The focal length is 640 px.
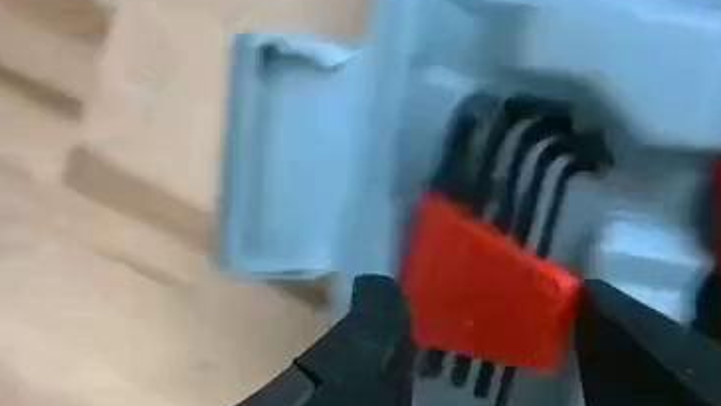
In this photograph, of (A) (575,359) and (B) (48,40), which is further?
(B) (48,40)

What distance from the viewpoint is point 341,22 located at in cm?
13.4

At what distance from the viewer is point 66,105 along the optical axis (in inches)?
6.00

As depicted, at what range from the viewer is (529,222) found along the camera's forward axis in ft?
0.35

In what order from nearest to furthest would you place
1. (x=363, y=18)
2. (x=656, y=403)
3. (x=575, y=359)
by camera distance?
1. (x=656, y=403)
2. (x=575, y=359)
3. (x=363, y=18)

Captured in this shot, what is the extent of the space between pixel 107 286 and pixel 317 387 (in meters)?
0.10

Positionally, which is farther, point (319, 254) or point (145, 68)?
point (145, 68)

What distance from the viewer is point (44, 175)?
0.513ft

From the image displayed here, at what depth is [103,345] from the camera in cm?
15.9

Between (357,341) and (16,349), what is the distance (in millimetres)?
119

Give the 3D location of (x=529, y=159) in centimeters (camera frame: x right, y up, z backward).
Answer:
(2.9, 0.7, -10.8)

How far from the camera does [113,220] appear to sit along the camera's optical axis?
0.15m

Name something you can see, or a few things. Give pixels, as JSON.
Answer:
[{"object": "red hex-key holder", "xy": [490, 280]}]

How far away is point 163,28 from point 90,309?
0.221ft

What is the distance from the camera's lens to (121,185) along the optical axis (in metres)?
0.15

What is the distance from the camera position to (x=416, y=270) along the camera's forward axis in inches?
4.36

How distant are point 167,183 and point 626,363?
0.349 ft

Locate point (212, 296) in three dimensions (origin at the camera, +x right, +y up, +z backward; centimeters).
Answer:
(-3.3, -2.1, -15.0)
